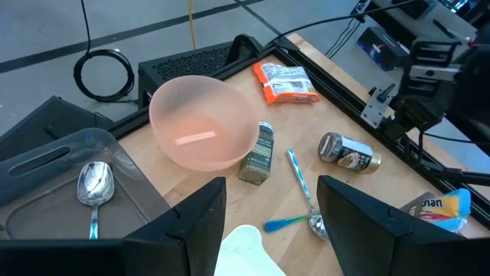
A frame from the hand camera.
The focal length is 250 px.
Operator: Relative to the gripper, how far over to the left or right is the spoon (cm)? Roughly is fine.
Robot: left by 21
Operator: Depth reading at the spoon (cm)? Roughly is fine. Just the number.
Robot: 31
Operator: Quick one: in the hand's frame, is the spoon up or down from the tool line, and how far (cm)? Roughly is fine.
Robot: down by 11
